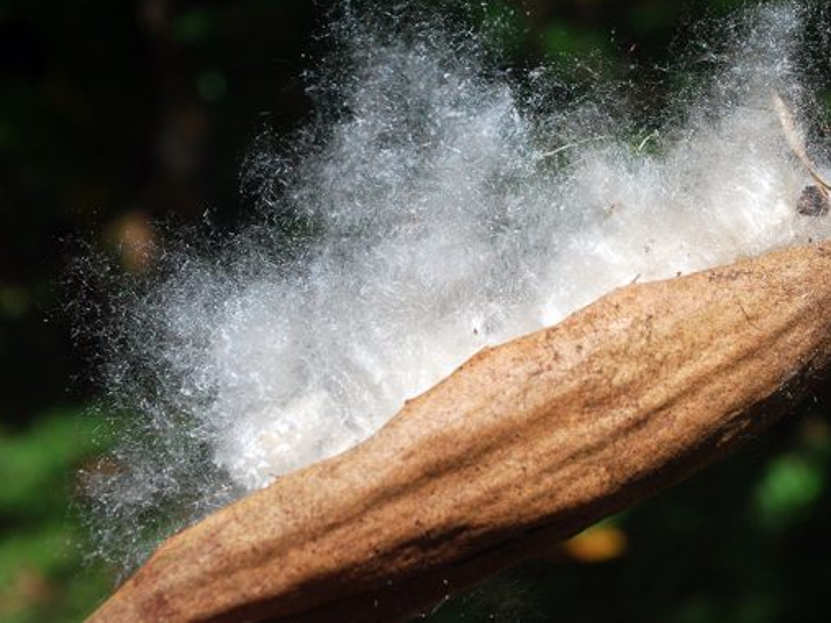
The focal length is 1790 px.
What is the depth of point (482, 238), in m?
0.24
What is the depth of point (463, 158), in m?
0.25
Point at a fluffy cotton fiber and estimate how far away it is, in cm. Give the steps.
Position in the image: (440, 246)
Endpoints: (112, 410), (800, 63)
Apparent size = sqrt((800 - 112)**2 + (410 - 63)**2) = 771 px
True size ~ 10.5 cm
Depth = focal length * true size / apparent size = 1790 * 10.5 / 771 = 24.4 cm
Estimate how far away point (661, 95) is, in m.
0.26
